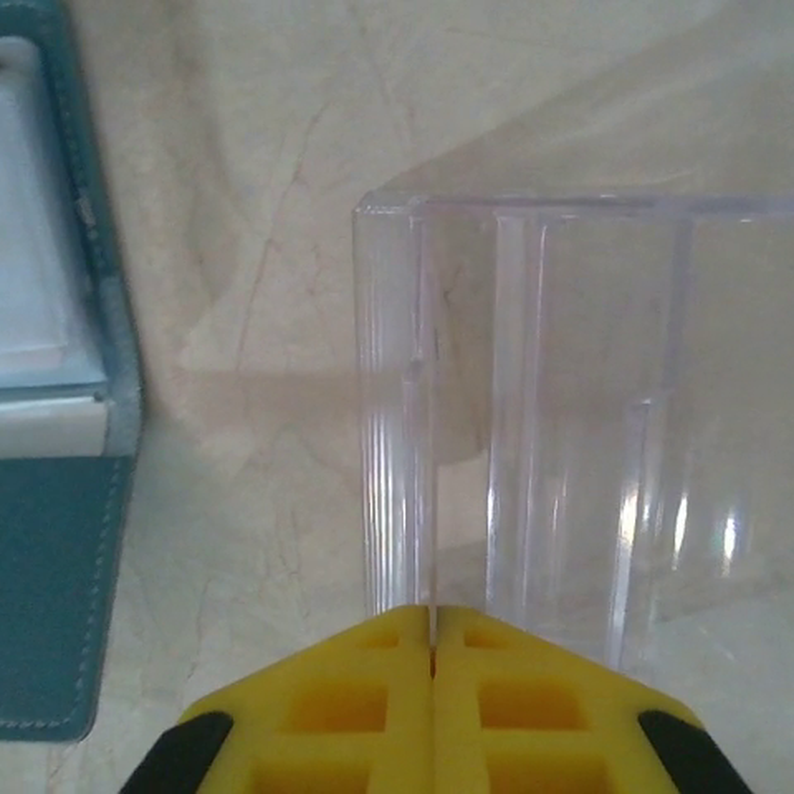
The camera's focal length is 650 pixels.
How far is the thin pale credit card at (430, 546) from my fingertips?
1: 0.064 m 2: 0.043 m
1: 0.064 m
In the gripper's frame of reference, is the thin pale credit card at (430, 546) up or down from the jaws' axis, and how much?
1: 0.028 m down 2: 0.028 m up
1: 0.028 m down
